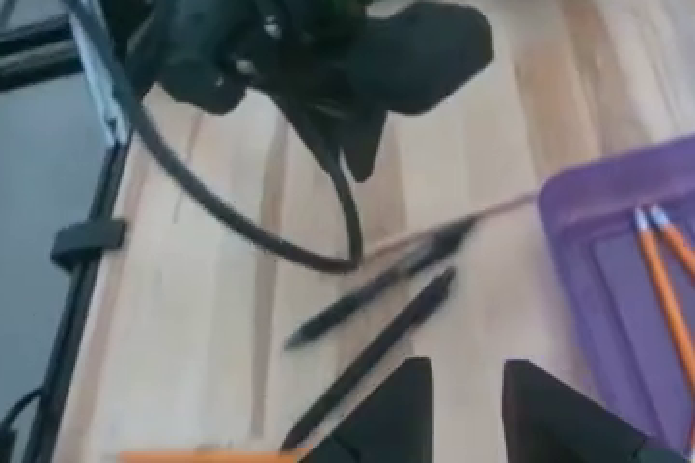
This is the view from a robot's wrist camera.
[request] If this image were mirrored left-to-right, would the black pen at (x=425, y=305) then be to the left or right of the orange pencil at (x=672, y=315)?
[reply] right
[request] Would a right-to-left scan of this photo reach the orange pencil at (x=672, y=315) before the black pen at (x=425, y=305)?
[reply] yes
